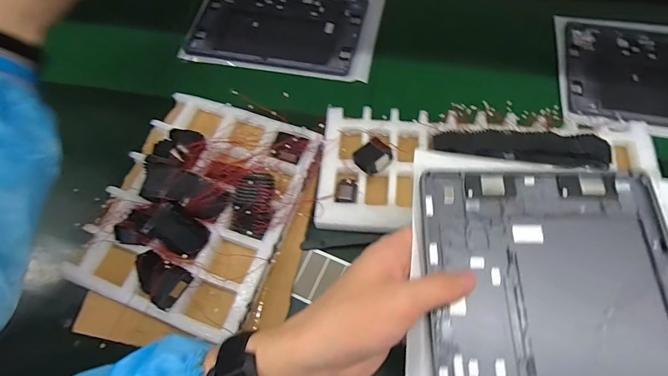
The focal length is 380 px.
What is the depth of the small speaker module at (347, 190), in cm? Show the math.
Edges: (346, 178), (346, 203)
Real size ≈ 2.9 cm
Apparent size = 203 - 178 = 25 px
Depth = focal length × real size / apparent size = 380 × 2.9 / 25 = 44.1 cm
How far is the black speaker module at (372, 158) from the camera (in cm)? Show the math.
Edges: (361, 170), (386, 144)
Real size ≈ 4.1 cm
Apparent size = √((386 - 361)² + (170 - 144)²) = 36 px
Depth = focal length × real size / apparent size = 380 × 4.1 / 36 = 43.3 cm
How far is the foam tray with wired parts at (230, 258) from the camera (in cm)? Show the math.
Edges: (218, 102), (148, 341)
Real size ≈ 28.4 cm
Apparent size = √((218 - 148)² + (341 - 102)²) = 249 px
Depth = focal length × real size / apparent size = 380 × 28.4 / 249 = 43.3 cm
